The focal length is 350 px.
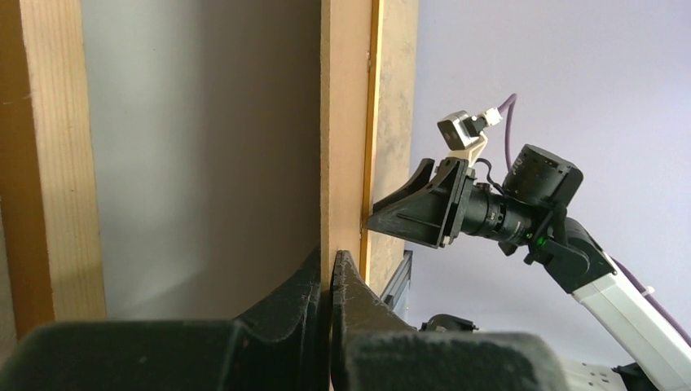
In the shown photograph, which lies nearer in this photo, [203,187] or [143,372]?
[143,372]

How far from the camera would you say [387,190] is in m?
0.560

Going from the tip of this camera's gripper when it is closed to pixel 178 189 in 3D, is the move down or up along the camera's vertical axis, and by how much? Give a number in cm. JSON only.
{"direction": "up", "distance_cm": 2.9}

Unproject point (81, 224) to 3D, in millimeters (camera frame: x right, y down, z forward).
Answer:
(-98, 9, 126)

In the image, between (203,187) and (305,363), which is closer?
(305,363)

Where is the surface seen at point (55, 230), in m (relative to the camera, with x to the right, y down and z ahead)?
(-0.101, 0.011, 0.118)

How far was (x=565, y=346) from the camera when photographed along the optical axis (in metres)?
0.736

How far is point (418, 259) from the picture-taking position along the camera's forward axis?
0.838 metres

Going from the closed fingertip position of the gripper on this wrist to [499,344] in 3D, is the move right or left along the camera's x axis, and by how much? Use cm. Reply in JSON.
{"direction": "right", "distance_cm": 2.2}

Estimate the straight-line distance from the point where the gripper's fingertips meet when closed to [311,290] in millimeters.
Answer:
52

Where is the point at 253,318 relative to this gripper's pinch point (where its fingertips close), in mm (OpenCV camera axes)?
(-14, 2, -71)

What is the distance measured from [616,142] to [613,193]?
9.7cm

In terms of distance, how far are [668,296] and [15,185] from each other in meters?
0.914

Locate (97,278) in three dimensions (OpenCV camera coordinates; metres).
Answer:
(-0.098, 0.031, 0.134)

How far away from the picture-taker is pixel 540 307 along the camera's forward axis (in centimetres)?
74.5

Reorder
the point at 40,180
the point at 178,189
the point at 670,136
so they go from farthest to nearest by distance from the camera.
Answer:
the point at 670,136 → the point at 178,189 → the point at 40,180

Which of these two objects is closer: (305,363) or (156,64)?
(305,363)

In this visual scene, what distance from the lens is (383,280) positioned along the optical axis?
600 millimetres

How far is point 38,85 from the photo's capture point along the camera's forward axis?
0.111 metres

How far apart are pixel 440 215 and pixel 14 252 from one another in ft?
1.116

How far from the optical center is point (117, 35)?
0.133 meters

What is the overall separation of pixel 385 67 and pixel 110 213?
40.9 centimetres

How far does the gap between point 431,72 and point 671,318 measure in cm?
57.1

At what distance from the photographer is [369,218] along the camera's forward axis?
37.6 centimetres

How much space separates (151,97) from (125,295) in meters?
0.085

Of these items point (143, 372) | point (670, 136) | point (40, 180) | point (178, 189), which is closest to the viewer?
point (143, 372)

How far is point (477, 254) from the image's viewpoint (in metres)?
0.782
